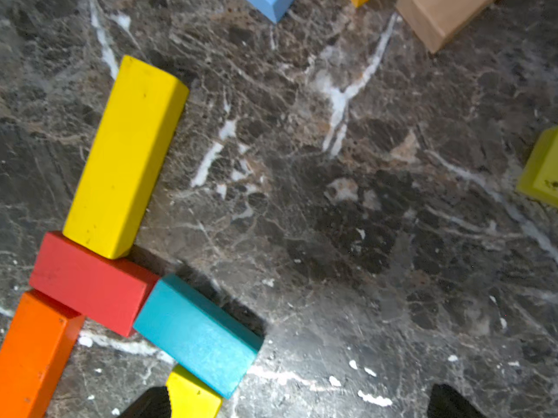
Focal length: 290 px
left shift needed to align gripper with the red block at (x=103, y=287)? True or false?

True

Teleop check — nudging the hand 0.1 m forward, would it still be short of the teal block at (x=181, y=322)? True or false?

False

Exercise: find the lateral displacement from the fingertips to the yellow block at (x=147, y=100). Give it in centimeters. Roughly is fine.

left by 7

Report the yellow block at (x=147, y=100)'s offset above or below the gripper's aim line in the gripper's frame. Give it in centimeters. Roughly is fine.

up by 8

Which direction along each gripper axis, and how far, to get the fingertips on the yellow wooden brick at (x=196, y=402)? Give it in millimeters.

left by 50, down by 49 and forward by 33

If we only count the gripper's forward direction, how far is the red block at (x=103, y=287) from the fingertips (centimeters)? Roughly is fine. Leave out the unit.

6

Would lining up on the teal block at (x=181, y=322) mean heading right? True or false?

False

